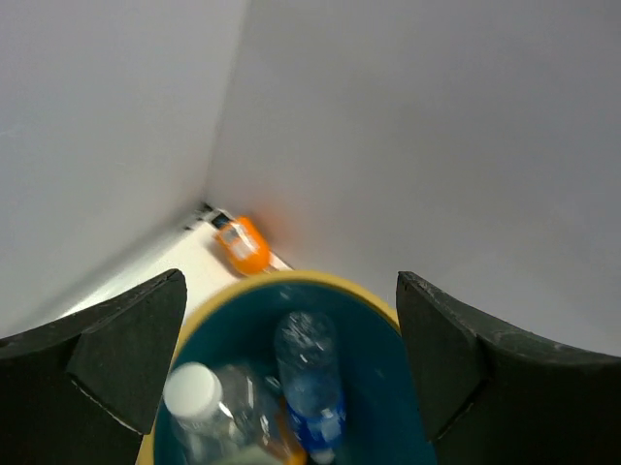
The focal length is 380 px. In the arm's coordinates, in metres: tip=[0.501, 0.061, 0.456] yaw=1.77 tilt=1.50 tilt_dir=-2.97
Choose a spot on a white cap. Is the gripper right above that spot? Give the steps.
White cap: pixel (194, 392)
Going straight down, the gripper lands at: (206, 380)
Gap right in the picture ~ -0.007 m
Gap up in the picture ~ -0.009 m
Picture right, in the arm's axes = (cos(yaw), sin(yaw)) = (cos(1.77), sin(1.77)) = (-0.198, 0.980)
Picture up, in the arm's axes = (-sin(yaw), cos(yaw)) = (-0.980, -0.198)
Move = gap right * picture right + gap up * picture up = -0.007 * (-0.198, 0.980) + (-0.009) * (-0.980, -0.198) = (0.010, -0.005) m
Target = tip + move = (0.501, 0.061) + (0.010, -0.005) = (0.511, 0.056) m
Distance to move = sqrt(0.010**2 + (-0.005)**2) = 0.011 m
Lined up (within 0.02 m)? 0.011 < 0.02, so yes
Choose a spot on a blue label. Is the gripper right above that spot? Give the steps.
Blue label: pixel (316, 429)
Going straight down, the gripper lands at: (206, 380)
Gap right in the picture ~ 0.132 m
Gap up in the picture ~ -0.013 m
Picture right, in the arm's axes = (cos(yaw), sin(yaw)) = (cos(1.77), sin(1.77)) = (-0.198, 0.980)
Picture up, in the arm's axes = (-sin(yaw), cos(yaw)) = (-0.980, -0.198)
Move = gap right * picture right + gap up * picture up = 0.132 * (-0.198, 0.980) + (-0.013) * (-0.980, -0.198) = (-0.013, 0.132) m
Target = tip + move = (0.501, 0.061) + (-0.013, 0.132) = (0.488, 0.193) m
Distance to move = sqrt((-0.013)**2 + 0.132**2) = 0.133 m
Lined up (within 0.02 m)? 0.133 >= 0.02, so no
